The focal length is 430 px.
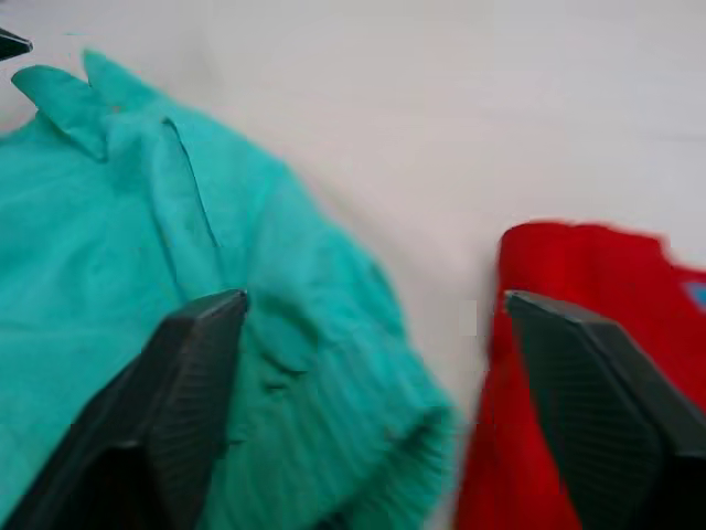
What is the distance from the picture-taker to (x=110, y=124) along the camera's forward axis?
0.728 feet

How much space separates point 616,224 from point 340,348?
4.84 inches

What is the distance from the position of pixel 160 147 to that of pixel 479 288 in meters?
0.156

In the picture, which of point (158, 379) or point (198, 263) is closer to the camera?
point (158, 379)

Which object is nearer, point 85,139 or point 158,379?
point 158,379

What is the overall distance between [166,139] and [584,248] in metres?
0.189

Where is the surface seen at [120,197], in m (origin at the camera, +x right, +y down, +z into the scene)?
(-0.105, -0.028, 0.194)

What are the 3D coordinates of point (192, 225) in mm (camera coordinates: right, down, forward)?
(-61, -13, 164)

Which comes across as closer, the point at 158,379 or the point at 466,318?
the point at 158,379

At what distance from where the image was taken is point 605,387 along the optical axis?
0.211ft

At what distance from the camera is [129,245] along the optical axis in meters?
0.171

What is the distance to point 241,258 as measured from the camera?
0.484 feet

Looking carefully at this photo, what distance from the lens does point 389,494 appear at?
8.9 cm

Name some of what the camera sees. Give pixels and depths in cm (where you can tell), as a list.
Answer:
- t-shirt [612, 282]
- shorts [166, 265]: 15.9 cm

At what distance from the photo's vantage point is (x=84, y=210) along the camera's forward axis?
0.188 m

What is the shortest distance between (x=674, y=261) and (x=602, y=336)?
102mm

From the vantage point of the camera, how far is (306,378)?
100 millimetres

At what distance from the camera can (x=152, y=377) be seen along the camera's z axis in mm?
64
